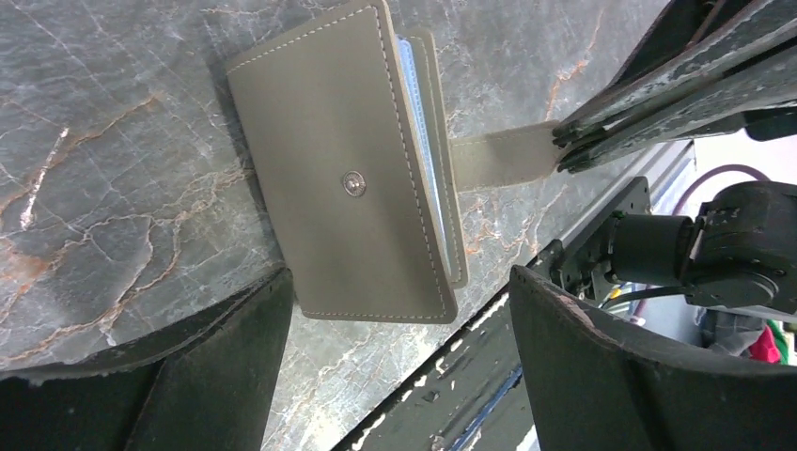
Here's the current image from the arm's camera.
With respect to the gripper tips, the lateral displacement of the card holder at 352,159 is 1.5 cm left.
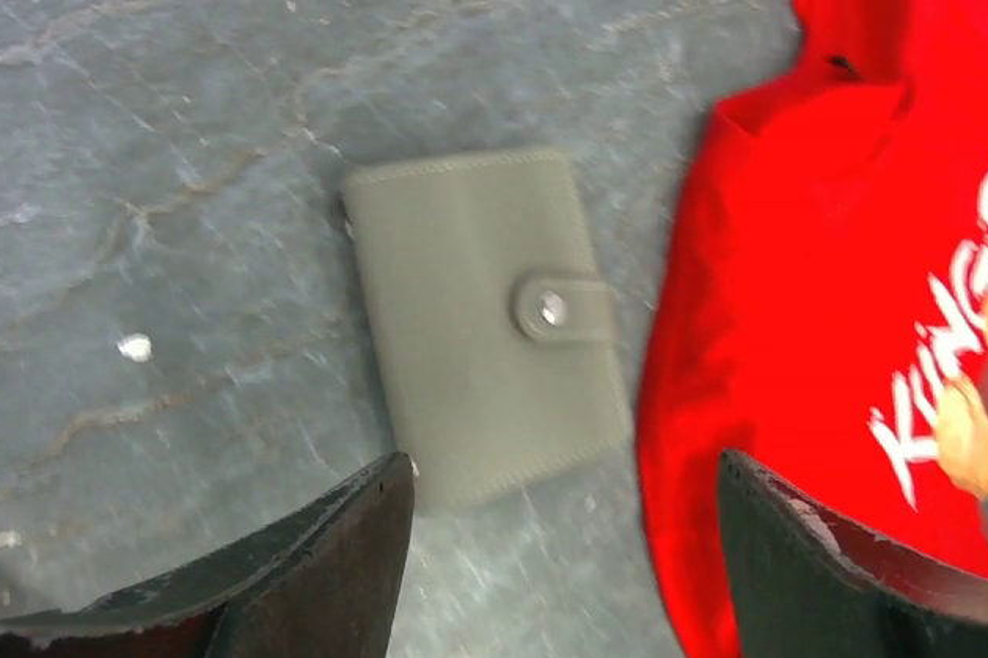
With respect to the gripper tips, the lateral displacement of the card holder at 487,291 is 2.3 cm left.
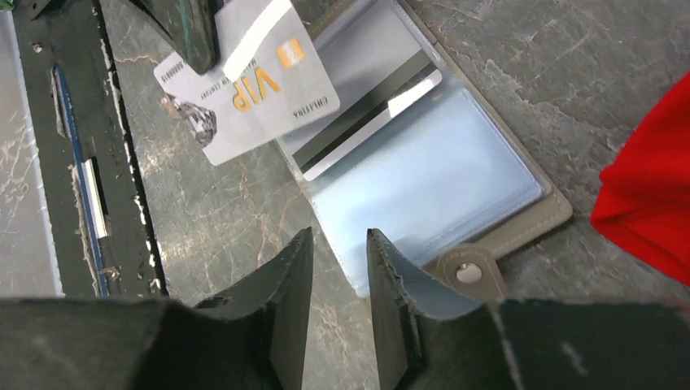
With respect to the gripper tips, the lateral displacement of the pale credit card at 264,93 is 3.1 cm left.
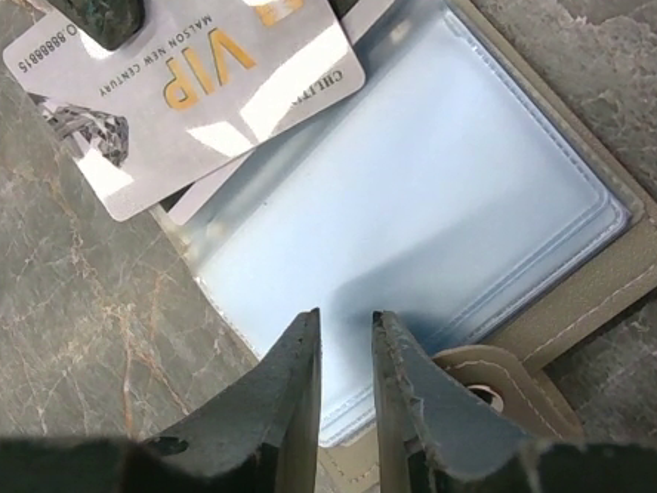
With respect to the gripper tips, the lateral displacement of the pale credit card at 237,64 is 2.6 cm left.
